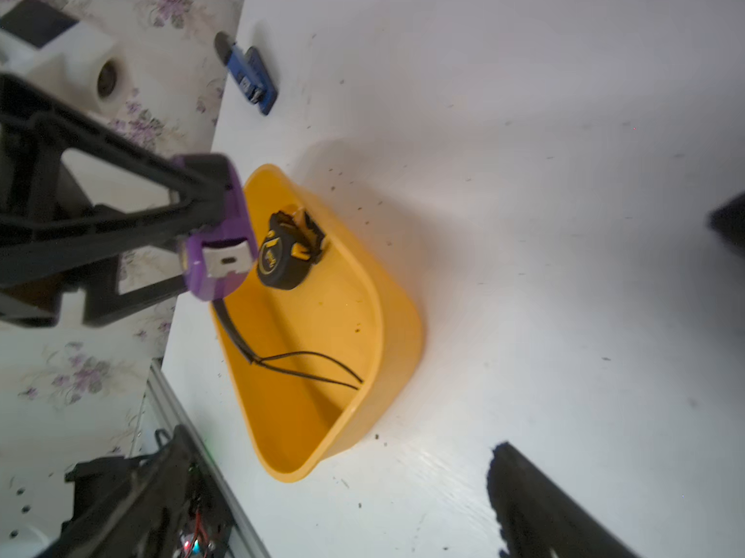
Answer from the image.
Operator: how far left or right do the fingers have to go to be in line with the black tape measure at (290, 254)
Measure in cm.
Robot: left 4.0
Operator: How far ahead of the fingertips, in the direction they point, is the black tape measure at (290, 254) in cm?
Robot: 23.0
